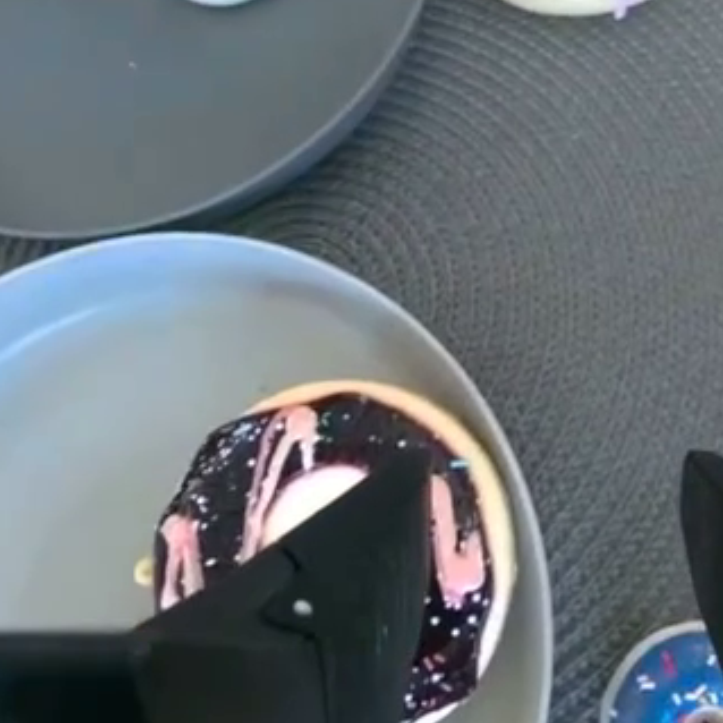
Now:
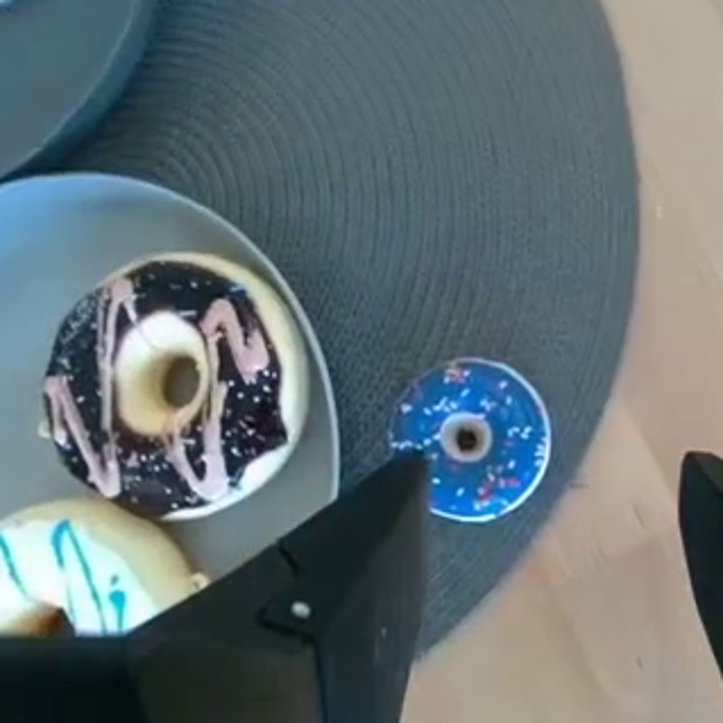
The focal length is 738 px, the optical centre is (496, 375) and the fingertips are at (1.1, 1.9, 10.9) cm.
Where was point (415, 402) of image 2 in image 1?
[662, 680]
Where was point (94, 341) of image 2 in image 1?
[247, 483]
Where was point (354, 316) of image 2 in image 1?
[574, 510]
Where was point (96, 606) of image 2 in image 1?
out of view
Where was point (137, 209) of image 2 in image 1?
[327, 304]
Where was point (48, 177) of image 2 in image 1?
[219, 237]
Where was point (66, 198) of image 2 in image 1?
[237, 267]
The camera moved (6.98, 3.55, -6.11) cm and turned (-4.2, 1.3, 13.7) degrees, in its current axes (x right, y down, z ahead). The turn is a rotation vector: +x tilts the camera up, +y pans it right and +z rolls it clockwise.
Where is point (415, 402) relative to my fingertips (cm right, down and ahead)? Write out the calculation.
In image 1: (662, 680)
Lens distortion: small
With the camera's turn undone = (662, 680) rotated by (4.2, -1.3, -13.7) degrees = (700, 573)
Disparity in x = 700 - 415 = 285 px
Pixels from centre = 700 - 496 = 204 px
Depth = (focal length · move right - pixels from centre · move ahead) / disparity = (738 · 6.98 - 204 · (-6.11)) / 285 = (5151.24 - (-1246.44)) / 285 = 6397.68 / 285 = 22.4 cm
Right of the camera = (x - centre x) · depth / focal length = (415 - 496) · 22.4 / 738 = -2.5 cm
Down from the camera = (y - centre y) · depth / focal length = (402 - 375) · 22.4 / 738 = 0.8 cm
From the fingertips = (right, down, depth) - fingertips = (-2.5, 0.8, 22.4) - (1.1, 1.9, 10.9) = (-3.6, -1.1, 11.5) cm
Between the fingers? no
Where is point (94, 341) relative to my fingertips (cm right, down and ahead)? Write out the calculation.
In image 1: (247, 483)
Lens distortion: small
With the camera's turn undone = (247, 483) rotated by (4.2, -1.3, -13.7) degrees = (257, 487)
Disparity in x = 257 - 94 = 163 px
Pixels from centre = 257 - 496 = -239 px
Depth = (focal length · move right - pixels from centre · move ahead) / disparity = (738 · 6.98 - (-239) · (-6.11)) / 163 = (5151.24 - 1460.29) / 163 = 3690.95 / 163 = 22.6 cm
Right of the camera = (x - centre x) · depth / focal length = (94 - 496) · 22.6 / 738 = -12.3 cm
Down from the camera = (y - centre y) · depth / focal length = (341 - 375) · 22.6 / 738 = -1.0 cm
From the fingertips = (right, down, depth) - fingertips = (-12.3, -1.0, 22.6) - (1.1, 1.9, 10.9) = (-13.4, -2.9, 11.7) cm
Between the fingers? no
